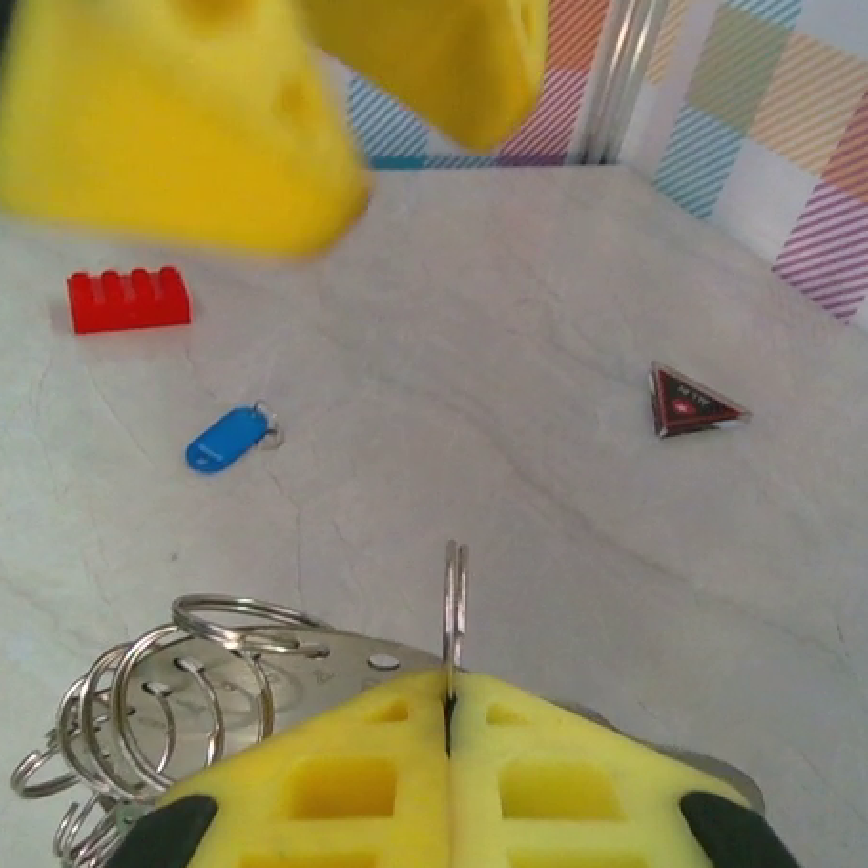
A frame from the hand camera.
Question: If only the right half of the picture were kept, would the red triangle be cropped out?
Answer: no

Question: From the camera's view, to catch the red triangle before it topples sideways into the blue key @ (231, 437), put the support on its left or right side?
Answer: left

Question: After spinning the image a half circle, would the red brick @ (128, 300) lie right or left of centre?
Answer: right

Question: To slide the blue key @ (231, 437) to the nearest side edge of the photo, which way should it move, right or left?
Answer: left

